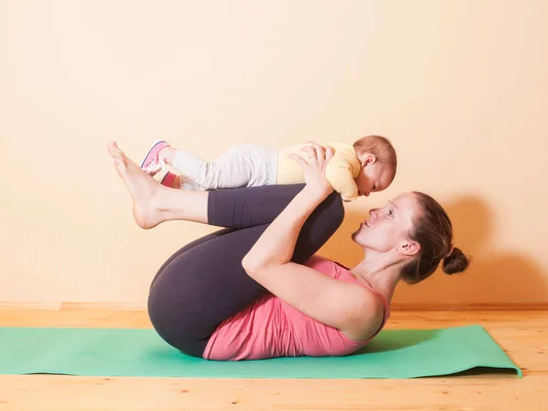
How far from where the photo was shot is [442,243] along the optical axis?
8.65 feet

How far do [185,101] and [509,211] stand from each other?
1.79 meters

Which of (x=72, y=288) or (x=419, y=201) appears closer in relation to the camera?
(x=419, y=201)

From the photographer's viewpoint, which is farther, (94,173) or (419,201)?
(94,173)

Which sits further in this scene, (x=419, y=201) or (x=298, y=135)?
(x=298, y=135)

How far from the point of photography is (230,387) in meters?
2.32

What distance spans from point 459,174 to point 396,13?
89 cm

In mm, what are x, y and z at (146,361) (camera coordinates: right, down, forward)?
(-482, 589, 2627)

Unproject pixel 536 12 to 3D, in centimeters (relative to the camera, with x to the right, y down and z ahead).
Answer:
(135, -99, 353)

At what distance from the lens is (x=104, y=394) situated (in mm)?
2267

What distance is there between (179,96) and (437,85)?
4.36 feet

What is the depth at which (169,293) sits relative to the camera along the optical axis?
2483 mm

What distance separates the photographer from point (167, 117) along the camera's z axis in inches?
140

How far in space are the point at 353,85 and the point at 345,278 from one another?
1326mm

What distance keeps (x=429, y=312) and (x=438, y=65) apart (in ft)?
4.24

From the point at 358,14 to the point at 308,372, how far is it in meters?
1.91

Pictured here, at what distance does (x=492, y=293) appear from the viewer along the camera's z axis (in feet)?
12.1

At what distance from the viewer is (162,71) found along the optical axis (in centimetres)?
354

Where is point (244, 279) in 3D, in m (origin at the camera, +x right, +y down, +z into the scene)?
(-0.11, 0.26, 2.46)

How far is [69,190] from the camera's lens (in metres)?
3.60

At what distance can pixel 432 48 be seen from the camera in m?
3.54
